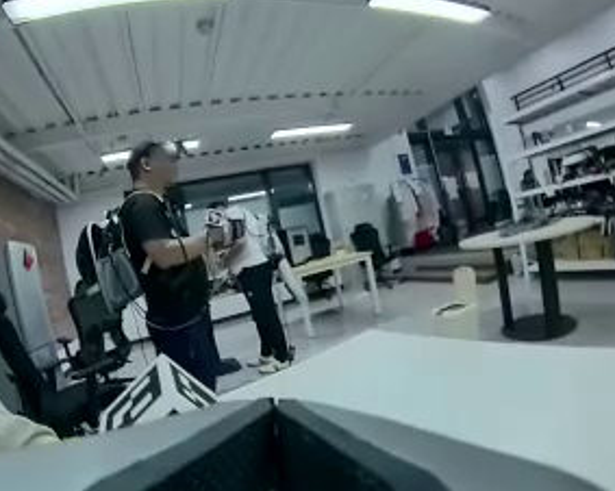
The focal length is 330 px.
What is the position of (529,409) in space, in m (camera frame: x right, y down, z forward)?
(0.302, 0.221, 0.379)

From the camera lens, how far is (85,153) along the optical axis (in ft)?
11.245

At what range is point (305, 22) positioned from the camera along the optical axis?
2503 millimetres

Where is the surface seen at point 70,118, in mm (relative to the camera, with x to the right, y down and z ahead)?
(-2449, -1329, 2781)

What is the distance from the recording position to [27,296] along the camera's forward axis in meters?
1.948

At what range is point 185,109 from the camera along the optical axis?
11.355ft

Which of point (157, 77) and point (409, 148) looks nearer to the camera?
point (157, 77)

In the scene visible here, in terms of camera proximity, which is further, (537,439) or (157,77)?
(157,77)

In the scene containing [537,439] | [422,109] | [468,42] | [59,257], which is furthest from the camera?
[422,109]

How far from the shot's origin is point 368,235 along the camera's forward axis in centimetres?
496.3

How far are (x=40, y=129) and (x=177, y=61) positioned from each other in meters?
1.749

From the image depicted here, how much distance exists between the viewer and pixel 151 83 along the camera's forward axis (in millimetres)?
2749

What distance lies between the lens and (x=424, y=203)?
17.273 feet

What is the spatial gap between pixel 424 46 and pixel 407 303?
3008 mm

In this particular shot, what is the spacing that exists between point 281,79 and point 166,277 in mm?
2856

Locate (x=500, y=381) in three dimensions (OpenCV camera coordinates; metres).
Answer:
(0.312, 0.217, 0.473)

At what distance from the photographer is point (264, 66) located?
3038 mm

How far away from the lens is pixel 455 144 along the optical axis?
543.2 centimetres

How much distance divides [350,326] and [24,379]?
117.89 inches

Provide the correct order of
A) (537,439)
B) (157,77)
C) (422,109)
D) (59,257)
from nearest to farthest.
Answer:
(537,439) → (157,77) → (59,257) → (422,109)

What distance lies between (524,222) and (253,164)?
343.1 cm

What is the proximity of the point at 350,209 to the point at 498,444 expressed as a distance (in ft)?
15.221

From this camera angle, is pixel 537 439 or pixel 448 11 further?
pixel 448 11
